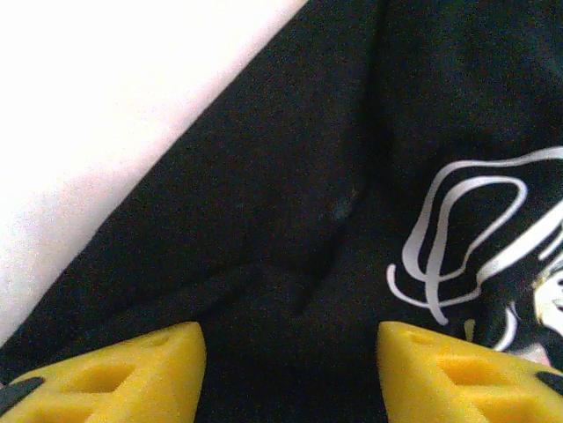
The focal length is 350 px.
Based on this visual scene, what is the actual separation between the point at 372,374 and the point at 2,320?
4.00 inches

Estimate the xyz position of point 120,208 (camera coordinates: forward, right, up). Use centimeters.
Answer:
(8.9, -4.1, 0.1)

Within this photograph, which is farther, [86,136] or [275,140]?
[275,140]

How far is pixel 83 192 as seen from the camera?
0.085 metres

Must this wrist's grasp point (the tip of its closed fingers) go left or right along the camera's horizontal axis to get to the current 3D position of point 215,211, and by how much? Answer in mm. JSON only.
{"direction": "left", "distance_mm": 21}

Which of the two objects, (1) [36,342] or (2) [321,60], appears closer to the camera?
(1) [36,342]

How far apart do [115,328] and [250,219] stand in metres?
0.046

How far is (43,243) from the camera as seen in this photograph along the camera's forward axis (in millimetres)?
81

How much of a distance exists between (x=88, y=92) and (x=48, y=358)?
0.065 m

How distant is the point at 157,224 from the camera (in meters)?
0.093

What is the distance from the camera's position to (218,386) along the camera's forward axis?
0.095 metres

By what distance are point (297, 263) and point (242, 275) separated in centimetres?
2.0

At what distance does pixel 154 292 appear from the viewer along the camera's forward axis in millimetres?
92

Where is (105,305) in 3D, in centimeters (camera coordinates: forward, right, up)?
(8.6, -4.4, -2.4)

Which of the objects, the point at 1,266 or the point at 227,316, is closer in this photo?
the point at 1,266

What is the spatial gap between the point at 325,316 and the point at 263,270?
24 millimetres

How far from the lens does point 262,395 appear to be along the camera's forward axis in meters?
0.100

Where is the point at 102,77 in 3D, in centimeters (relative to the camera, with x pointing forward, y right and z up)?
(8.8, -4.6, 3.4)

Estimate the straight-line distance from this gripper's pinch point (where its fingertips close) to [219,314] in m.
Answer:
0.020

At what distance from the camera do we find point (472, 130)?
0.111m

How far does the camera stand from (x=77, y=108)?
8.5 cm

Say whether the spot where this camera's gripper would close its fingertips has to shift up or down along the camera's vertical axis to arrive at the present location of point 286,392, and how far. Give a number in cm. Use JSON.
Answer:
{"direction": "down", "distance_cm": 2.0}

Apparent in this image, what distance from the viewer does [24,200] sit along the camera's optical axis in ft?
0.260

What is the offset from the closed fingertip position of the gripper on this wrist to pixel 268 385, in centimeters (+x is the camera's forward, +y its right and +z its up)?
(0.8, -0.5, -1.6)

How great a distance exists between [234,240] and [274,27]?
6.8 cm
